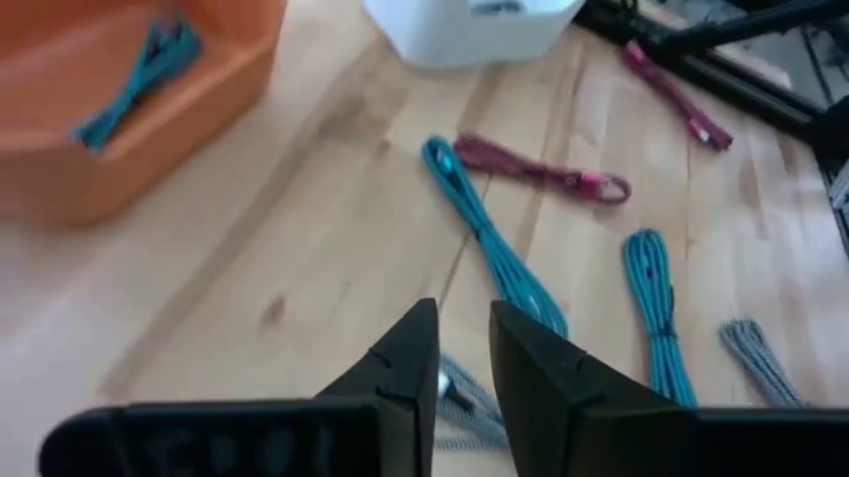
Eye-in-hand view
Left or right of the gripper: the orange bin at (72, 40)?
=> left
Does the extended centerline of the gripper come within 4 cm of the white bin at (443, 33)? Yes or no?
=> No
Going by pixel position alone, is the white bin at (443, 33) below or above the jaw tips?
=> Above
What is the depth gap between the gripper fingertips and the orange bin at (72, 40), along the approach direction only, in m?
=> 0.204
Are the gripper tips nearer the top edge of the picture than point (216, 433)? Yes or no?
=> Yes
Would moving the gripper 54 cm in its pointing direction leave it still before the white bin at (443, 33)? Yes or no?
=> No
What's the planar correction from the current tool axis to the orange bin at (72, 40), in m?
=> 0.240 left, 0.084 up
